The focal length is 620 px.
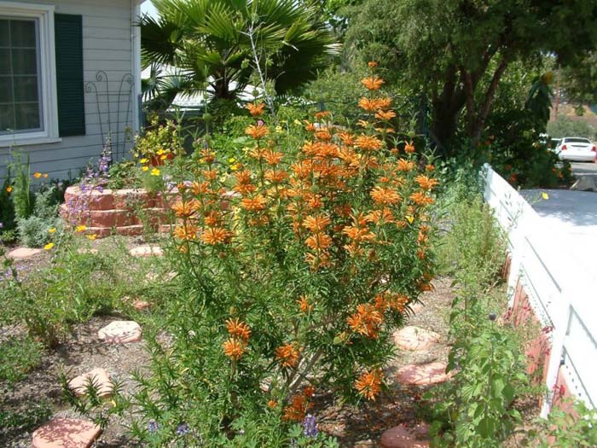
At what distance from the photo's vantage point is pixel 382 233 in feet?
8.39

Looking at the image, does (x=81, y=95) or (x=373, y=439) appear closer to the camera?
(x=373, y=439)

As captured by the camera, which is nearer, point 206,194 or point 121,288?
point 206,194

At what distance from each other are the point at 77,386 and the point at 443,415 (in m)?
1.94

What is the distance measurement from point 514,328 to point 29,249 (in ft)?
15.0

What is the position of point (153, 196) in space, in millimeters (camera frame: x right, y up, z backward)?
(-1527, 287, -6531)

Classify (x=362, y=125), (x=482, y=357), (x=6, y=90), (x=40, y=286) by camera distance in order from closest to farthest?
(x=482, y=357) < (x=362, y=125) < (x=40, y=286) < (x=6, y=90)

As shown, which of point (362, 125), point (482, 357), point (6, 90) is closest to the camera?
point (482, 357)

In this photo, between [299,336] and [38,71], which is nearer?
[299,336]

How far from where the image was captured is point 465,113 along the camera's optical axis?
10.8 m

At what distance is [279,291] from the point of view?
107 inches

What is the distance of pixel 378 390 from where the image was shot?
2672 millimetres

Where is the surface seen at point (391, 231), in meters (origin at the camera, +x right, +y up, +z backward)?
(0.40, -0.03, -2.67)

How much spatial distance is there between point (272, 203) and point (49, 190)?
15.8 feet

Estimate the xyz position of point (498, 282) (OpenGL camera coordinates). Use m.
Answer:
(1.74, -0.51, -5.41)

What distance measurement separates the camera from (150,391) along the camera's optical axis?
285cm

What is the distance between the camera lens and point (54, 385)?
11.4 ft

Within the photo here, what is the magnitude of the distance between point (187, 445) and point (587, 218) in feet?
22.2

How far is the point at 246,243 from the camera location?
271 centimetres

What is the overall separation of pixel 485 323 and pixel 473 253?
6.59ft

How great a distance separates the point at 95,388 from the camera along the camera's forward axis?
2.86 m

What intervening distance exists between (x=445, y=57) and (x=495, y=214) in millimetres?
3145

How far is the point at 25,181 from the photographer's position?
651cm
